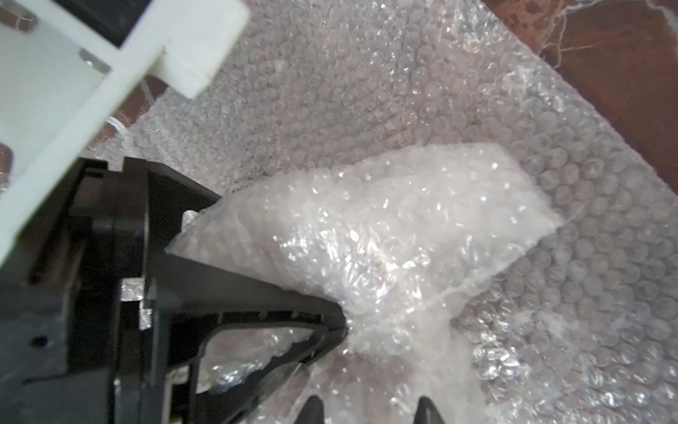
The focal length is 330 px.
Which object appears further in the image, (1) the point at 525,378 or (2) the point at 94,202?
(1) the point at 525,378

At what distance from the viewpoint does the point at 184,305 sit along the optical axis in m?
0.082

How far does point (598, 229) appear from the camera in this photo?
16.1 centimetres

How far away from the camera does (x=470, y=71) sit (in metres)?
0.190

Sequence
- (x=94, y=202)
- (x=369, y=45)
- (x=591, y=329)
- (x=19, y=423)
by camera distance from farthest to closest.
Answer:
1. (x=369, y=45)
2. (x=591, y=329)
3. (x=94, y=202)
4. (x=19, y=423)

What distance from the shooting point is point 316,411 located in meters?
0.084

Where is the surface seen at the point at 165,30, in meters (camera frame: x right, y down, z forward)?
(-0.043, -0.042, 0.087)

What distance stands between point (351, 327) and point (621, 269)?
14.9 centimetres

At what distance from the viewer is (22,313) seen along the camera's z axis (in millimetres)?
69

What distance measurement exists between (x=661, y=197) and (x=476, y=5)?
5.55 inches

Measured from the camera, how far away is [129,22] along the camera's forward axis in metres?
0.086

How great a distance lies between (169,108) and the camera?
25.6 cm

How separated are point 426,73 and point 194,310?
0.177m

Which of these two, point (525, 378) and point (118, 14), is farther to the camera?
point (525, 378)

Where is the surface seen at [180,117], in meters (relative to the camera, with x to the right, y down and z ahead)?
(-0.114, -0.063, 0.251)

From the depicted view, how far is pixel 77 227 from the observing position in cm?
10.1

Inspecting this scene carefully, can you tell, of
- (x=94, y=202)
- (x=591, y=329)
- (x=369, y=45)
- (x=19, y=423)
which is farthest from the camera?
(x=369, y=45)

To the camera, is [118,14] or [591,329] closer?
[118,14]

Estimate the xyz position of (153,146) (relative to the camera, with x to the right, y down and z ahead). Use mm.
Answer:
(-136, -45, 257)

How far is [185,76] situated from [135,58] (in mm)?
11

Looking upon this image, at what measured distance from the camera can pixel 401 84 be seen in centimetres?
20.3

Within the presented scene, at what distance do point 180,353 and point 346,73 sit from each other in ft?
0.589

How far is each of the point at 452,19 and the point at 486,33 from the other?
0.022m
